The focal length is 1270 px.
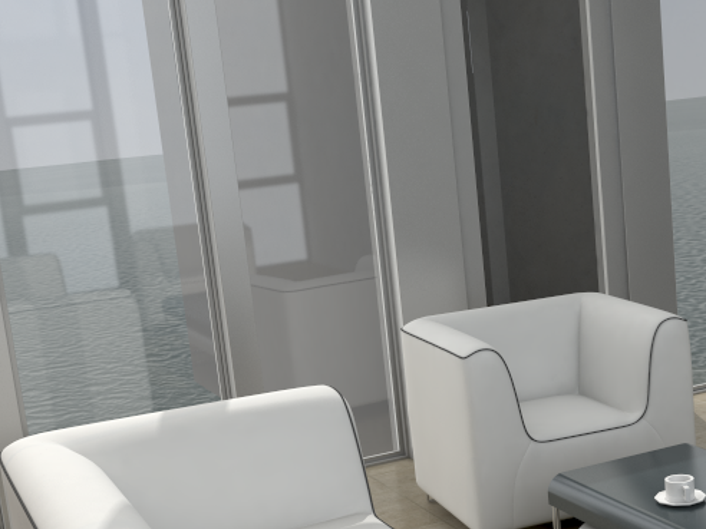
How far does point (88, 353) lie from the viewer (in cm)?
487

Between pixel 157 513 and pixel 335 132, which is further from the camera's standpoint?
pixel 335 132

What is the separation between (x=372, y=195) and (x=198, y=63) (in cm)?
89

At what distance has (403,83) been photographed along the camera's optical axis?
16.8ft

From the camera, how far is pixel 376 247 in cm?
526

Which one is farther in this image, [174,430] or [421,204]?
[421,204]

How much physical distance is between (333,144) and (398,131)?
26 centimetres

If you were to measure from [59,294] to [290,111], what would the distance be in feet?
3.72

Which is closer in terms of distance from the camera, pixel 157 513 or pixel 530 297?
pixel 157 513

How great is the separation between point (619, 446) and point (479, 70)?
1.83 meters

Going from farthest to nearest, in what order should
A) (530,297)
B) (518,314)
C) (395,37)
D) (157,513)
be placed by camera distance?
1. (530,297)
2. (395,37)
3. (518,314)
4. (157,513)

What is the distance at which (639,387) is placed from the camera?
4.20m

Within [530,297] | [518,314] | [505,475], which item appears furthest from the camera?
[530,297]

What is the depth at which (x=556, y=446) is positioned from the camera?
4.08 meters

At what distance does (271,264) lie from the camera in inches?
201

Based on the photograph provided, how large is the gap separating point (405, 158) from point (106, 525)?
2.83 metres

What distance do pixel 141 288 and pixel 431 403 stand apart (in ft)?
4.19

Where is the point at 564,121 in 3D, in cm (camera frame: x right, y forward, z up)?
(90, 543, 61)

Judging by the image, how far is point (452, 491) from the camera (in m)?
4.24

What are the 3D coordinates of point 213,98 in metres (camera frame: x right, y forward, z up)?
(-0.51, 4.84, 0.61)

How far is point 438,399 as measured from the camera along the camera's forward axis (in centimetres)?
425

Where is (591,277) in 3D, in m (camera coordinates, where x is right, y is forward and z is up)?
(1.05, 5.55, -0.06)

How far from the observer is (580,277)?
18.1 ft
